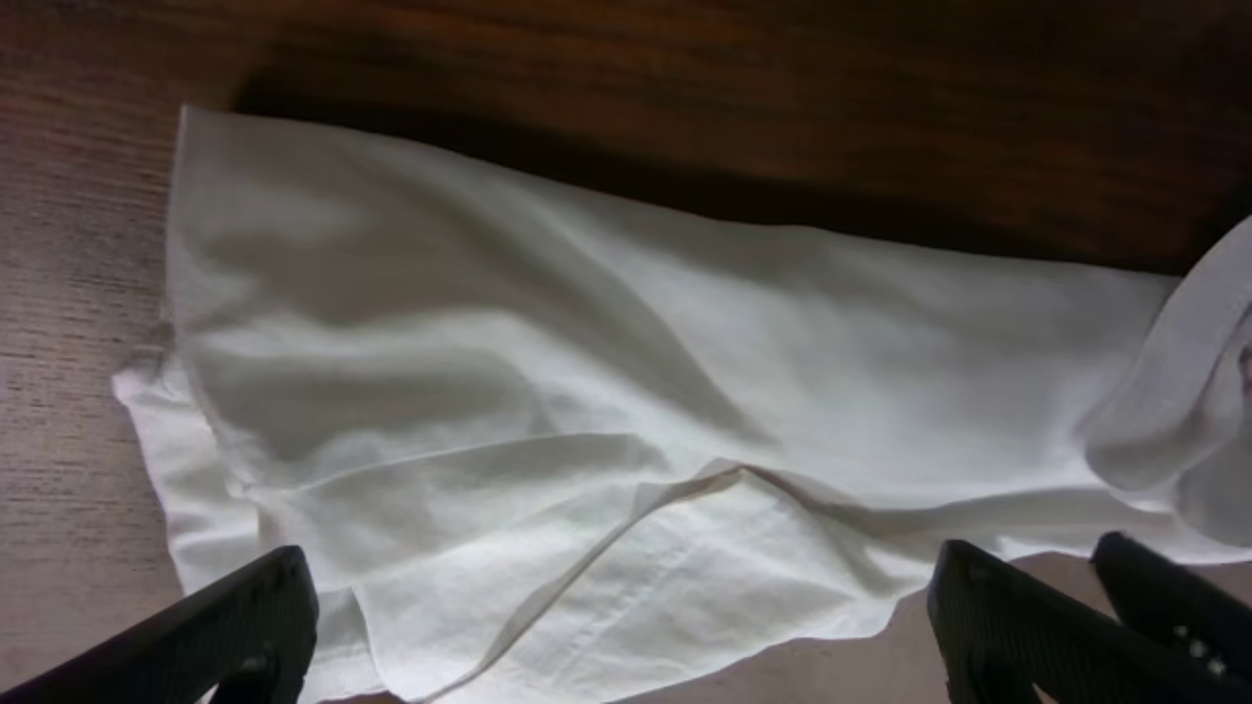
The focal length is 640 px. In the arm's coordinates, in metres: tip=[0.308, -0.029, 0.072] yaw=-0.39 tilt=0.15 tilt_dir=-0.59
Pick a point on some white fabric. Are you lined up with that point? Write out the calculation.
White fabric: at (619, 429)
Where the gripper would land: (587, 377)
Gap right in the picture ~ 0.008 m
Gap up in the picture ~ -0.017 m
Picture right, in the arm's axes = (cos(yaw), sin(yaw)) = (cos(-0.39), sin(-0.39)) = (0.925, -0.380)
Picture up, in the arm's axes = (-sin(yaw), cos(yaw)) = (0.380, 0.925)
Move = gap right * picture right + gap up * picture up = 0.008 * (0.925, -0.380) + (-0.017) * (0.380, 0.925) = (0.001, -0.019) m
New position = tip + move = (0.308, -0.029) + (0.001, -0.019) = (0.309, -0.048) m
Length of the move = sqrt(0.001**2 + (-0.019)**2) = 0.019 m
Lined up (within 0.02 m)? 0.019 < 0.02, so yes
